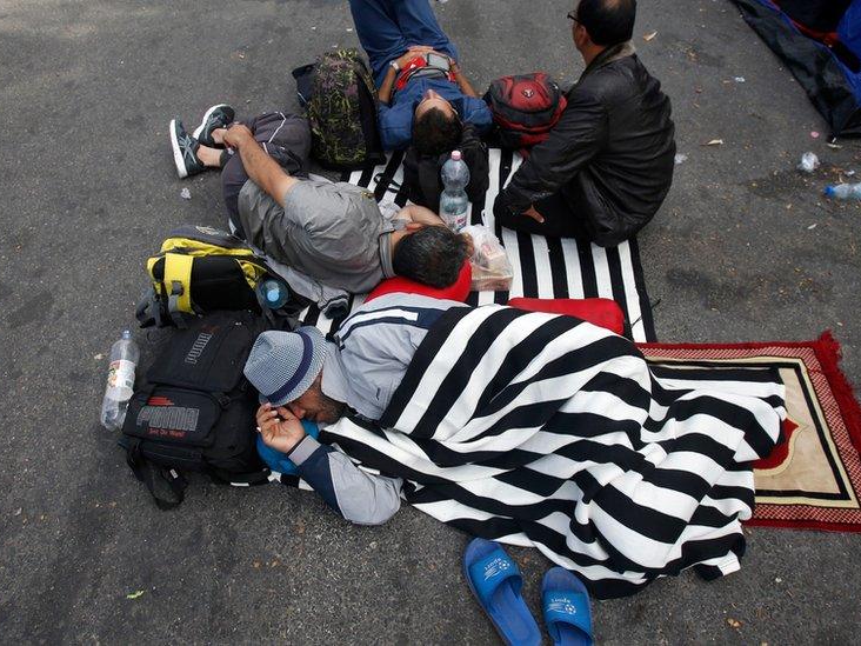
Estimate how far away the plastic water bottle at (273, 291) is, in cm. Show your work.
Edges: (256, 293), (290, 293)
Actual size ~ 19.4 cm
Size in pixels = 290 - 256 = 34 px
Focal length ~ 550 px
Depth = focal length * actual size / size in pixels = 550 * 19.4 / 34 = 313.8 cm
